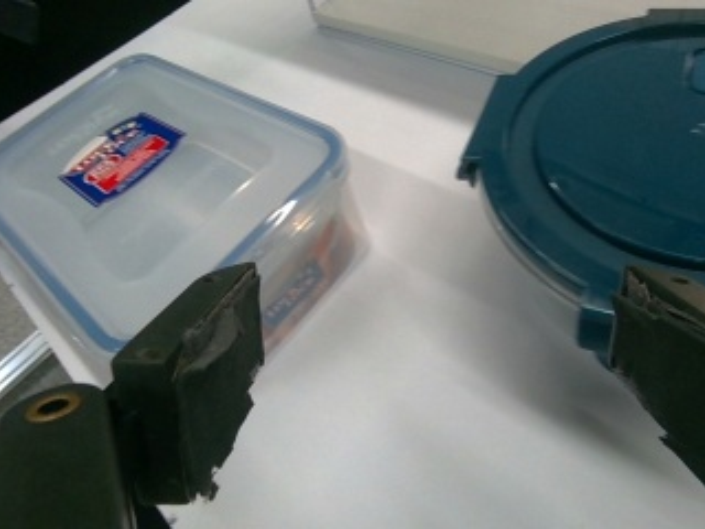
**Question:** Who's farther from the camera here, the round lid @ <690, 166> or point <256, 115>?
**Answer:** point <256, 115>

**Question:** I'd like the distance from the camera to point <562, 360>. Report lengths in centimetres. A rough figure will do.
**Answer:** 19 cm

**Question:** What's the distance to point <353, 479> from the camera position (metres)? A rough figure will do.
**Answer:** 0.19 m

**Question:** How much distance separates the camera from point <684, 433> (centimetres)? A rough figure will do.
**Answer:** 7 cm

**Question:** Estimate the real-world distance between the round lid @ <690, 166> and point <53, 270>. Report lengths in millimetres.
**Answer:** 235 mm

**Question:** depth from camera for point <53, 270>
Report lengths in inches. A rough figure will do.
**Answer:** 8 in

